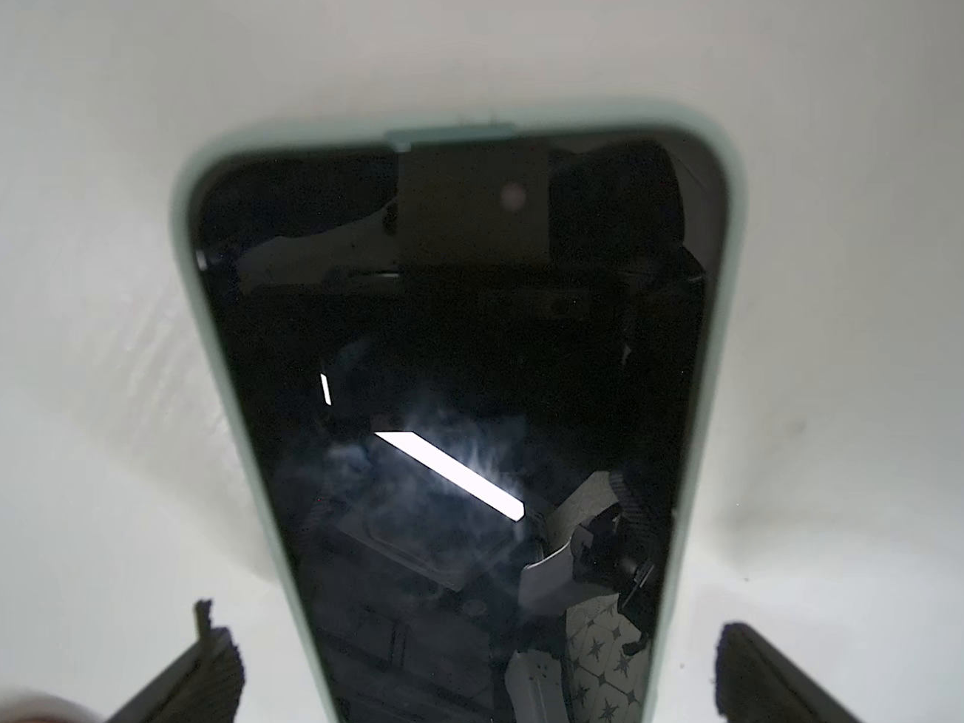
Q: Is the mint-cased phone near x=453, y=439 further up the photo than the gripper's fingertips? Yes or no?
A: Yes.
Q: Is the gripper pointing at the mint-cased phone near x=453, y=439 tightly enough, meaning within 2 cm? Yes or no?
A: no
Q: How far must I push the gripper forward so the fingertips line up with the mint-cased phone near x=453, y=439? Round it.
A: The approach depth from the fingertips to the mint-cased phone near x=453, y=439 is about 1 cm.
